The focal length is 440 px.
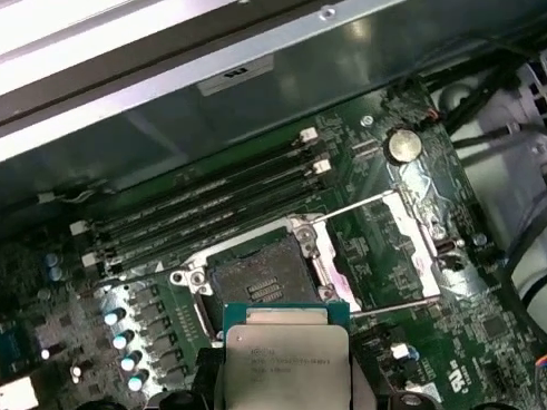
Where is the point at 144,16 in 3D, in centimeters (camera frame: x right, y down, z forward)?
(-9.0, -13.2, 30.1)

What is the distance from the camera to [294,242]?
0.270 m

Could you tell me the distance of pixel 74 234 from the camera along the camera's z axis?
0.257 meters

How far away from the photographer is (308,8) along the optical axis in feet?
0.422

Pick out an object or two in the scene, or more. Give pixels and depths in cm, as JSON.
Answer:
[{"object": "motherboard", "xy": [348, 143], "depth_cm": 27.9}]

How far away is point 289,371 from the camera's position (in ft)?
0.497

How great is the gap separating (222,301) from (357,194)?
0.346 feet

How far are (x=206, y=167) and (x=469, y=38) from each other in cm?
17.0

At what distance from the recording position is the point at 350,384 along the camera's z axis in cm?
15.0

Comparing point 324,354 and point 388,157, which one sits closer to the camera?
point 324,354

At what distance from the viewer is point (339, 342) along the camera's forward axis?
15.2 cm

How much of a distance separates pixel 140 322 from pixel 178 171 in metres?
0.096

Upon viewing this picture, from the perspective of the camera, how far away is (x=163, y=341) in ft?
0.869

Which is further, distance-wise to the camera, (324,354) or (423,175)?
(423,175)

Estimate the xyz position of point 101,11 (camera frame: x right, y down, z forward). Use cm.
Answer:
(-12.0, -13.5, 30.1)

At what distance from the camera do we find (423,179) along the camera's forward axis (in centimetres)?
27.8

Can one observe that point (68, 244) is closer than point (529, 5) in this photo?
No

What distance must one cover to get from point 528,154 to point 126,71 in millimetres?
269
